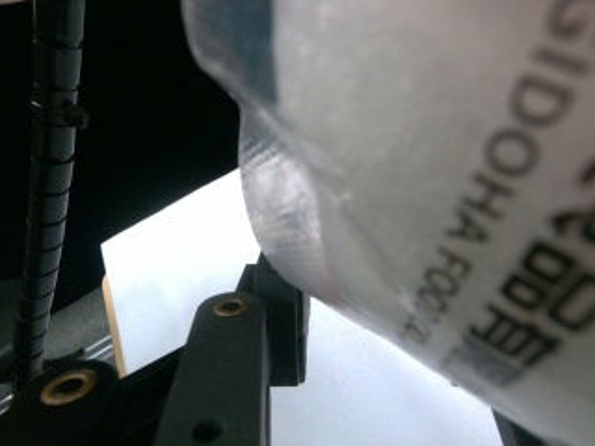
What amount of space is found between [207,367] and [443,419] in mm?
163

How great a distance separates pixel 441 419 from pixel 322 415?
6.1cm

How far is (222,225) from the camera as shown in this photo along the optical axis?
1.181ft

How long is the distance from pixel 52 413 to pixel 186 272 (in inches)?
10.78

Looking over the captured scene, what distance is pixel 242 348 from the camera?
0.075 metres

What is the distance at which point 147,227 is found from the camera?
398 mm

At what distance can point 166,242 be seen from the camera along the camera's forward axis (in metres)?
0.371

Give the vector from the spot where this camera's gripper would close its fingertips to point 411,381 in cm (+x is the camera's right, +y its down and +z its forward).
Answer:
(4.2, 7.5, 9.6)

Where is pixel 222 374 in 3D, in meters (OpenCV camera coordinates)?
(-0.012, 0.025, 0.069)

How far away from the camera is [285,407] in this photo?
223mm

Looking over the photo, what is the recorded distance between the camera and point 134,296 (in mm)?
338

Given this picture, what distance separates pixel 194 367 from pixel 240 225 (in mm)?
283

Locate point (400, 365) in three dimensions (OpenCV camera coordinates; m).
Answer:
(0.057, 0.078, 0.216)

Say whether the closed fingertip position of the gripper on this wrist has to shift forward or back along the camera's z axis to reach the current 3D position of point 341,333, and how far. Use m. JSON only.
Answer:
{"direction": "forward", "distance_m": 0.132}

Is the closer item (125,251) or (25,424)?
(25,424)

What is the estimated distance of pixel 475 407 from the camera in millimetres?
188

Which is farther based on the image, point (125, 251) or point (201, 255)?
point (125, 251)

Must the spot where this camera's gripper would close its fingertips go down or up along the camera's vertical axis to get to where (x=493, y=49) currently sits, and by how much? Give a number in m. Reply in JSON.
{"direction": "up", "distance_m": 0.025}

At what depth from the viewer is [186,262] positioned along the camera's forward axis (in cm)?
34.2

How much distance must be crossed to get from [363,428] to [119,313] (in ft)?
0.720

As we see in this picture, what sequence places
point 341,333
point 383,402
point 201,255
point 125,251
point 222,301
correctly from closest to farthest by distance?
point 222,301
point 383,402
point 341,333
point 201,255
point 125,251

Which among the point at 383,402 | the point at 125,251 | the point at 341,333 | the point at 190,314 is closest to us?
the point at 383,402

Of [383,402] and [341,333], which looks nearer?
[383,402]

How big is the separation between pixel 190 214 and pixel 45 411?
1.082 feet

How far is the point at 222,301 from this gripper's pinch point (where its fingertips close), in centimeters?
4.2

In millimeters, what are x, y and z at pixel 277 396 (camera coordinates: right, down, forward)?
(-11, 98, 229)

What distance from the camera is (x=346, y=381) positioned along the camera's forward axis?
22.0cm
